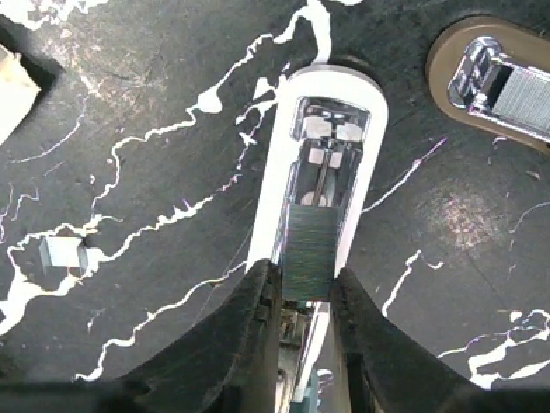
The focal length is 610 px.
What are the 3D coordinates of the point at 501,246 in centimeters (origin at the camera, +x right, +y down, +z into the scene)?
(7.2, 1.3, 18.8)

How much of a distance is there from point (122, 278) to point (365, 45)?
11.0 cm

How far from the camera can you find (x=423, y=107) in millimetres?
167

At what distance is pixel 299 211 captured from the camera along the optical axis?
0.140 m

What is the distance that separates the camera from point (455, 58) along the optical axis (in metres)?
0.152

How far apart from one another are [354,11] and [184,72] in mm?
49

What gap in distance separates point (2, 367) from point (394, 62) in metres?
0.180

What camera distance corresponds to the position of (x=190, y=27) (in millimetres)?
162

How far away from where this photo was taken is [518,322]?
203 millimetres

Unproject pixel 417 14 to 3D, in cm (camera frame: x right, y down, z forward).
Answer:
(3.7, -5.0, 15.5)

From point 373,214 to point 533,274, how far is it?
57 mm

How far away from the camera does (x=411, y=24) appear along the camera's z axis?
0.156 metres

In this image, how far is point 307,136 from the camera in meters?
0.154

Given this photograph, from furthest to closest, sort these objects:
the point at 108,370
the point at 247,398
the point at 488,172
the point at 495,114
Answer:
the point at 108,370
the point at 488,172
the point at 495,114
the point at 247,398

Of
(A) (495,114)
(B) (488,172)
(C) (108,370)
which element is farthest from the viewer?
(C) (108,370)

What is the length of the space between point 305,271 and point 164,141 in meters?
0.066

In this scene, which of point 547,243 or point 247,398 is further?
point 547,243

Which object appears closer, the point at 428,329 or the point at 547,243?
the point at 547,243

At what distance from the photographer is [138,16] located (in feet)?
0.531

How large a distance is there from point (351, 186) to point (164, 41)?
0.063 meters

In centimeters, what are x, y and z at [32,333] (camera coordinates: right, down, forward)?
(-8.6, 4.5, 22.2)

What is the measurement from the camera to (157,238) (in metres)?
0.197
